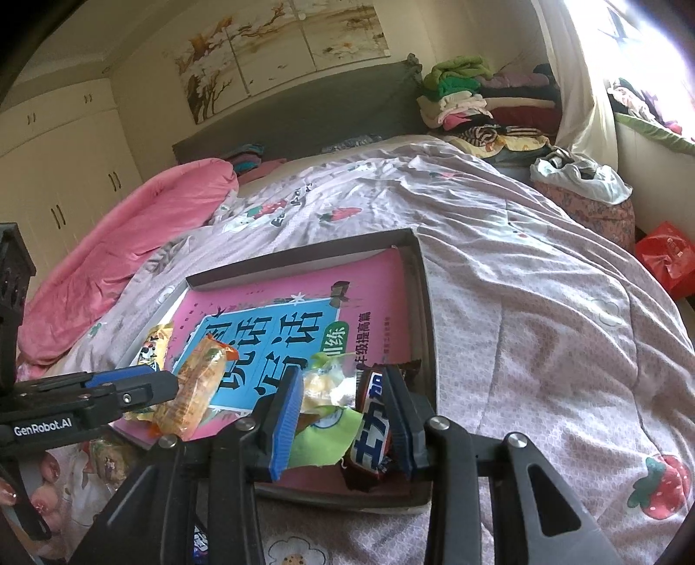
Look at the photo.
Question: Report the depth value at point column 306, row 442.
[A] 22.0 cm
[B] 10.4 cm
[C] 46.5 cm
Answer: [B] 10.4 cm

Question: Report the depth value at point column 138, row 346.
[A] 9.3 cm
[B] 14.9 cm
[C] 23.8 cm
Answer: [C] 23.8 cm

Question: Report the depth value at point column 294, row 214.
[A] 103.6 cm
[B] 71.2 cm
[C] 48.9 cm
[D] 33.6 cm
Answer: [C] 48.9 cm

Question: Report the depth value at point column 179, row 266.
[A] 40.7 cm
[B] 74.3 cm
Answer: [A] 40.7 cm

Question: Report the depth value at point column 203, row 104.
[A] 340.5 cm
[B] 164.8 cm
Answer: [B] 164.8 cm

Question: Report the depth value at point column 136, row 177.
[A] 385.6 cm
[B] 198.2 cm
Answer: [B] 198.2 cm

Question: Point column 136, row 177 and point column 179, row 266: distance?
[A] 567.0 cm
[B] 283.3 cm
Answer: [B] 283.3 cm

Question: For this image, determine the depth of point column 205, row 508.
[A] 11.4 cm
[B] 5.5 cm
Answer: [A] 11.4 cm

